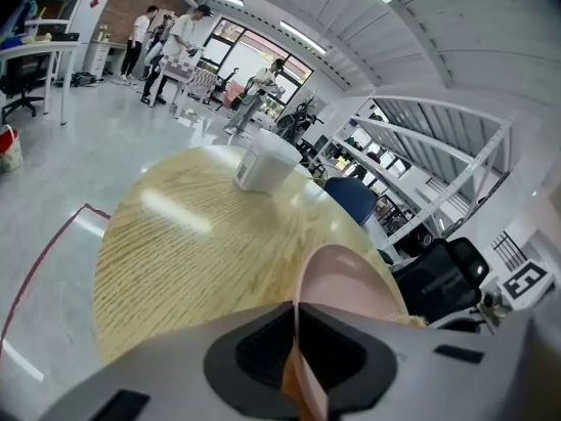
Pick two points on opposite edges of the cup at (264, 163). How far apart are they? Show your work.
Physical size: about 6.9 cm
Edges: (244, 154), (288, 175)
Size in the image = sqrt((288 - 244)^2 + (175 - 154)^2) = 49 px
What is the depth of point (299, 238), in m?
0.23
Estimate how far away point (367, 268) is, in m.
0.22
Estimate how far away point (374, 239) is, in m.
1.07
